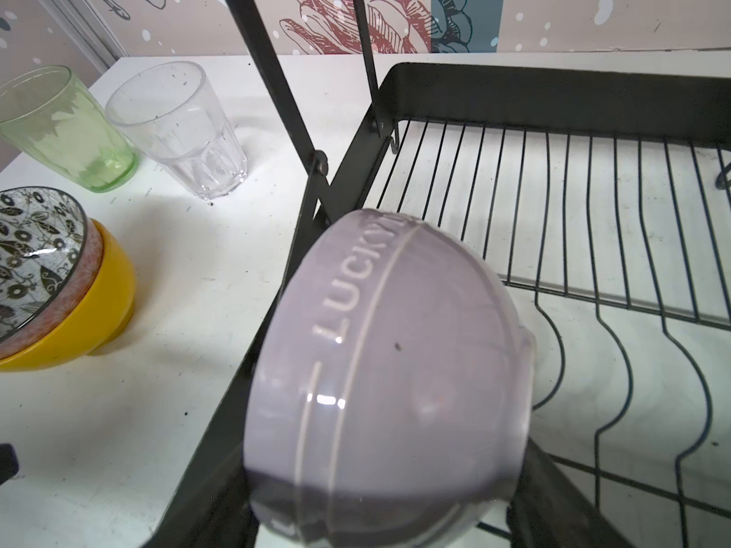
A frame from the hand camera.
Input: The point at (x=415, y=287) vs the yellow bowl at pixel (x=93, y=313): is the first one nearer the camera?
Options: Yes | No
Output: Yes
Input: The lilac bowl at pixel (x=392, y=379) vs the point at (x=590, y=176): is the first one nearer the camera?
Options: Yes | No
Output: Yes
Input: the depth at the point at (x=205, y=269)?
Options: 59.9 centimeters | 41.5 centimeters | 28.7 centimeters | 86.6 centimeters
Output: 28.7 centimeters
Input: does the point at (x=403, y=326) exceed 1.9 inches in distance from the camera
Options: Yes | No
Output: Yes
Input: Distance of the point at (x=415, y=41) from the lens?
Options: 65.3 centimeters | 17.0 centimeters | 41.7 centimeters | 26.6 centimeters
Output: 41.7 centimeters
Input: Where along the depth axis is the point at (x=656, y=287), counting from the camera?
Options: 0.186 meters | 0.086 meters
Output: 0.186 meters
